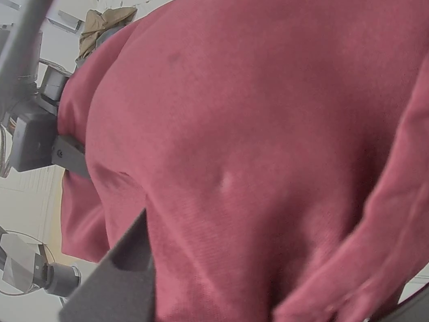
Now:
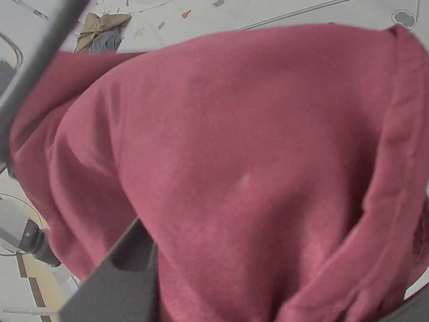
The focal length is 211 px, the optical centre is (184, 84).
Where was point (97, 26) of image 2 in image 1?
[99, 24]
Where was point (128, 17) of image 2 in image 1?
[133, 10]
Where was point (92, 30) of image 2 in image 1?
[94, 29]
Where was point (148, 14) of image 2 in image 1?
[156, 3]
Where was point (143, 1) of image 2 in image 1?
out of view
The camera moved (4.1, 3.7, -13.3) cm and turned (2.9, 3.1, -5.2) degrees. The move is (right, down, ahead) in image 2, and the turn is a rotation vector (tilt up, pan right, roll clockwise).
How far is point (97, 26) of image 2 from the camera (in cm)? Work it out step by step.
In image 1: (99, 24)
Lens distortion: too large to triangulate
Depth by eye ≈ 105.4 cm
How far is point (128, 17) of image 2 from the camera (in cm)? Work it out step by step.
In image 1: (133, 10)
Lens distortion: small
Without the rotation = (133, 10) rotated by (-2.9, -3.1, 5.2) degrees = (128, 16)
Shift in y = 16 − 17 = -1 px, too small to triangulate
Depth by eye ≈ 110.7 cm
